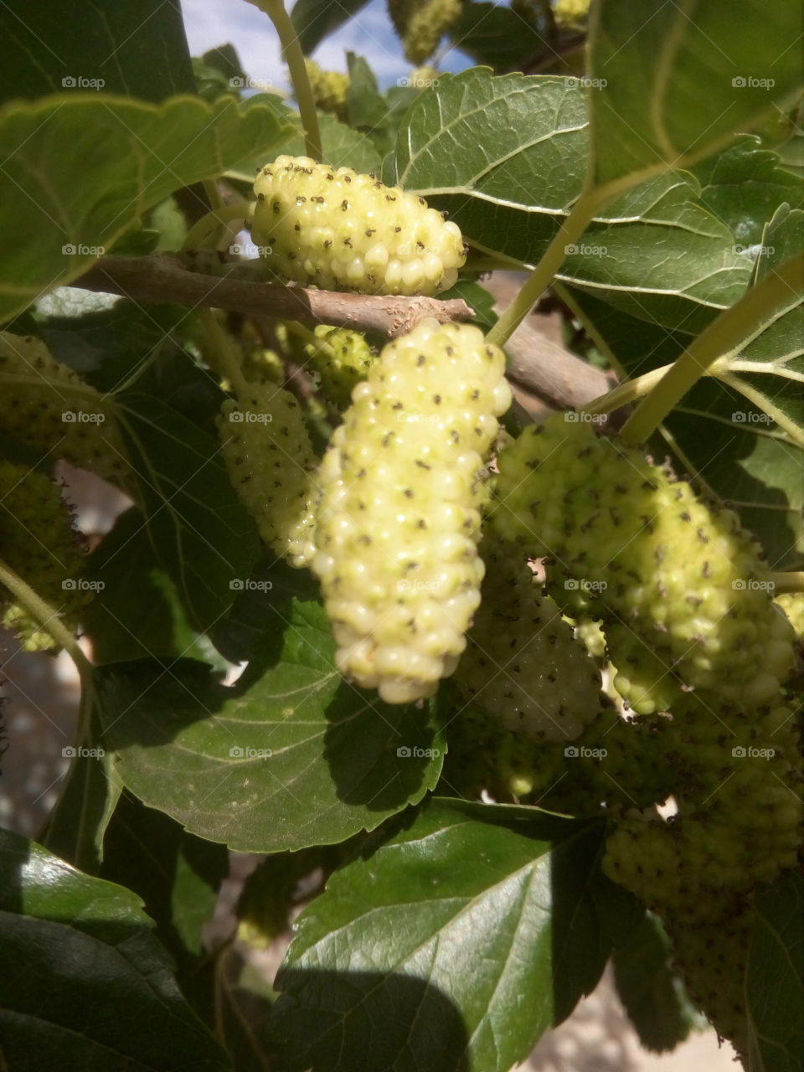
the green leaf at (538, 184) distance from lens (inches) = 4.3
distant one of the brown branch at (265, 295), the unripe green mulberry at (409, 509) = brown branch
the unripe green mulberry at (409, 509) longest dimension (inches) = 0.9
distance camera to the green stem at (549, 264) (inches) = 3.6
